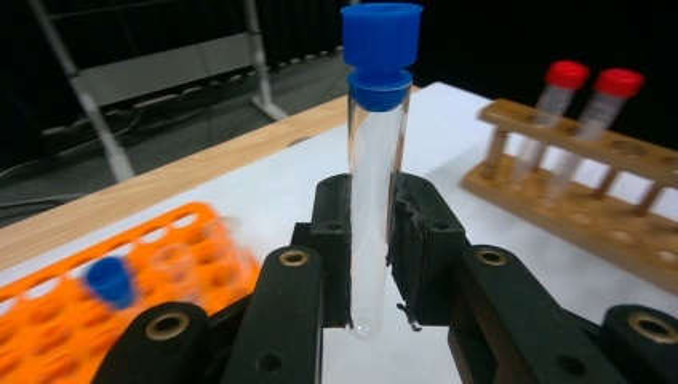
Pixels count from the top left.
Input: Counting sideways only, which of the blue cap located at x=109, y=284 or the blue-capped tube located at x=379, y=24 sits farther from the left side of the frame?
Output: the blue-capped tube
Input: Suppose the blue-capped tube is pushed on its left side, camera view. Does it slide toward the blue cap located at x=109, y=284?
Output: no
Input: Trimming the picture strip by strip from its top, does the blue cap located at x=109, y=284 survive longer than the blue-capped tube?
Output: yes
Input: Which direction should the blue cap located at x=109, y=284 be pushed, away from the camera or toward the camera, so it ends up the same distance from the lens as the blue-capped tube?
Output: toward the camera
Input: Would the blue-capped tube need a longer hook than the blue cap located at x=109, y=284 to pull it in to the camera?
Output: no
